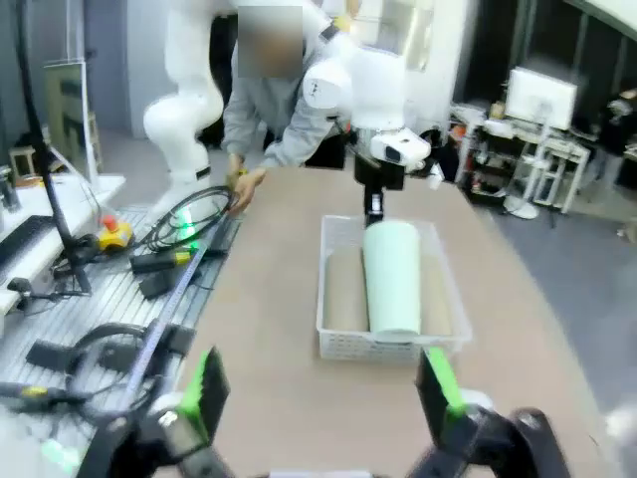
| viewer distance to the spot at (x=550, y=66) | 3441 mm |
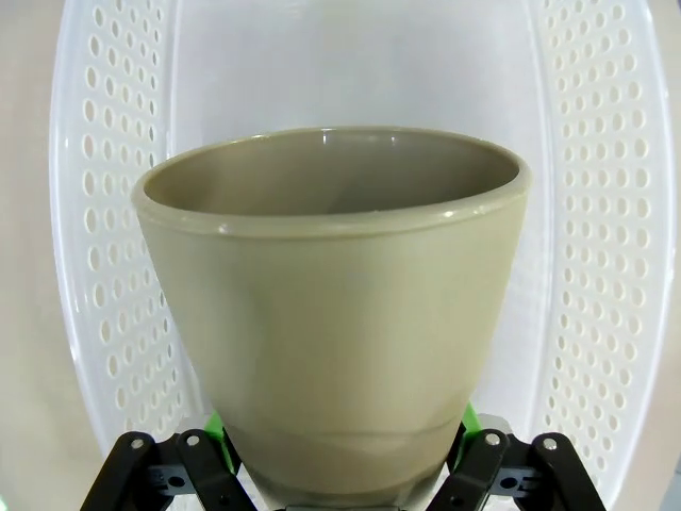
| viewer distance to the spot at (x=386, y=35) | 167 mm |
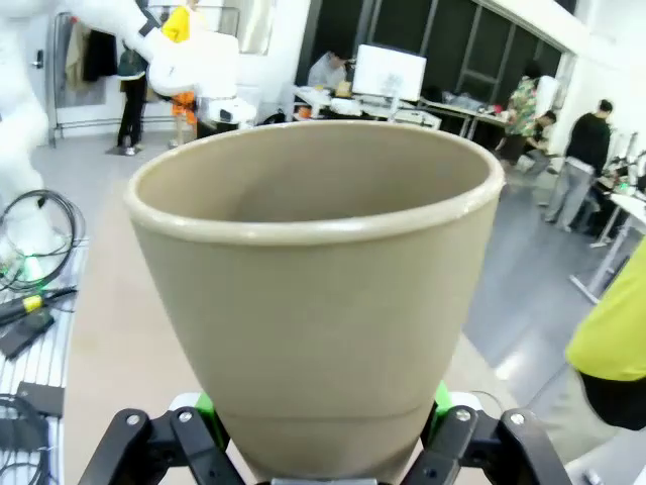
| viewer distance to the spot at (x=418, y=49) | 4219 mm |
